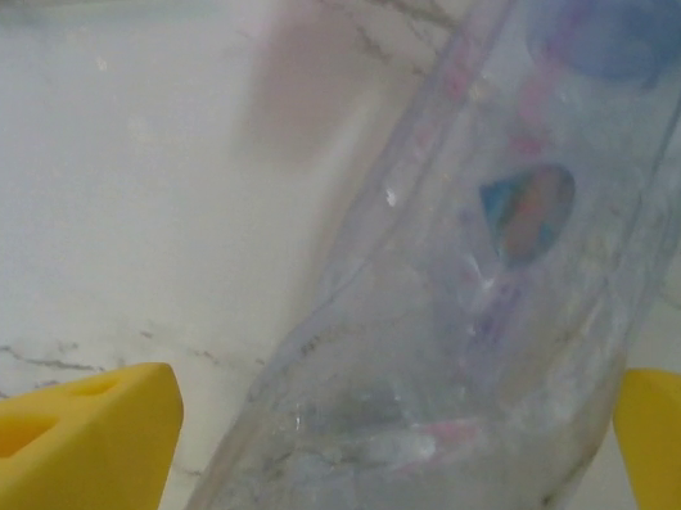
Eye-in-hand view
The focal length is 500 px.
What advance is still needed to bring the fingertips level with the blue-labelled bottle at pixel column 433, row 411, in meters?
0.008 m
